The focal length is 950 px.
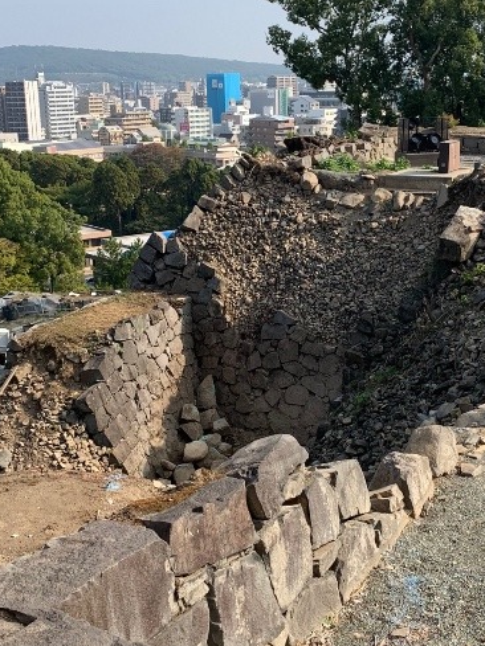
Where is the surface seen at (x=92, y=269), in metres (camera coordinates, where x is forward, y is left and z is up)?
(59.35, 9.24, 3.30)

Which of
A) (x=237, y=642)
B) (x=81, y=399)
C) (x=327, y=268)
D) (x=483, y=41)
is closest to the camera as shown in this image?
(x=237, y=642)

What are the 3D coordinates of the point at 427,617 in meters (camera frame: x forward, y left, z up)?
(6.24, -1.23, -1.96)

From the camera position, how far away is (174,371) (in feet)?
51.9

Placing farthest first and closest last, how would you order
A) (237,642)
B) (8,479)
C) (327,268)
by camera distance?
(327,268), (8,479), (237,642)

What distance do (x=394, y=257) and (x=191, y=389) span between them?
408cm

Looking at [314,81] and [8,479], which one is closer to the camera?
[8,479]

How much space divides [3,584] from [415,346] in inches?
358

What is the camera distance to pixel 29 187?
4790 cm

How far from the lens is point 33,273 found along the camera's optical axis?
44.3 m

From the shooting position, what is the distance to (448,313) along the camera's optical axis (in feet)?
43.9

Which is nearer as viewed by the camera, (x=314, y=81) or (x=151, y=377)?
(x=151, y=377)

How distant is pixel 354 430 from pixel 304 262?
497cm

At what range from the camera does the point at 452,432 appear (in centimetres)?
893

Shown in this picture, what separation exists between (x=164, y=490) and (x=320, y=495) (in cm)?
246

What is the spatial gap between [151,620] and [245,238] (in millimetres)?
12324

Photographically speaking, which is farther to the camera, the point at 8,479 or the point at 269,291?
the point at 269,291

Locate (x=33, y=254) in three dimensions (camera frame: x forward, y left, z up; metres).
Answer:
(44.49, 9.58, 3.14)

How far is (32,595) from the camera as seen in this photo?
5069 millimetres

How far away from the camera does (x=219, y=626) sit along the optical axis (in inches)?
220

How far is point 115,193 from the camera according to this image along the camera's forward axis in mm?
74341

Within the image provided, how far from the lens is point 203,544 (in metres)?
5.60

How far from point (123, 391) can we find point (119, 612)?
9.09m
